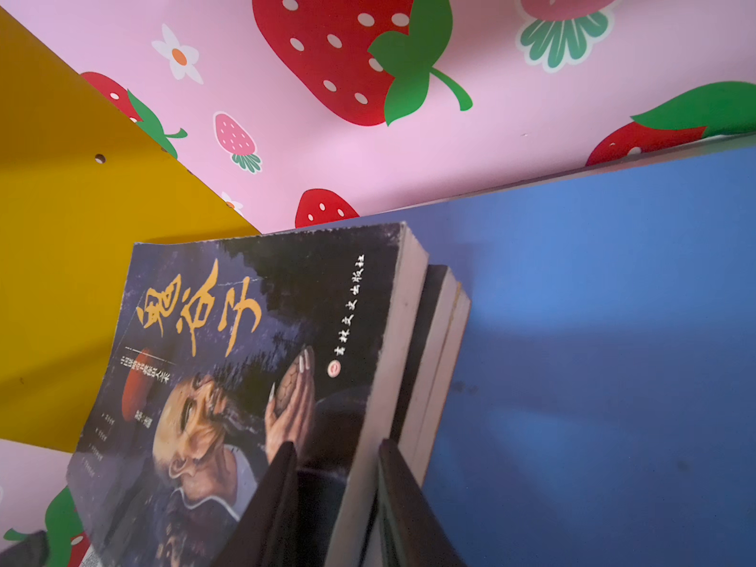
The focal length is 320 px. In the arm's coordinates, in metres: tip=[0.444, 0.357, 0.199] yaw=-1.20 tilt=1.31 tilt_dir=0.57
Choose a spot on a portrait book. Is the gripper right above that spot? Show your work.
Portrait book: at (233, 376)
Where the gripper would land: (335, 461)
Error right in the image ≈ -0.041 m
Error up in the image ≈ 0.034 m
Image right, in the arm's axes = (cos(yaw), sin(yaw)) = (cos(-1.20), sin(-1.20)) = (0.362, -0.932)
Image up, in the arm's axes = (-sin(yaw), cos(yaw)) = (0.932, 0.362)
Move = error right * image right + error up * image up = -0.041 * (0.362, -0.932) + 0.034 * (0.932, 0.362) = (0.017, 0.051) m
Target = tip + move = (0.444, 0.357) + (0.017, 0.051) = (0.461, 0.408) m
Distance to move = sqrt(0.017^2 + 0.051^2) = 0.054 m
Lined up (within 0.02 m)? 0.054 >= 0.02, so no
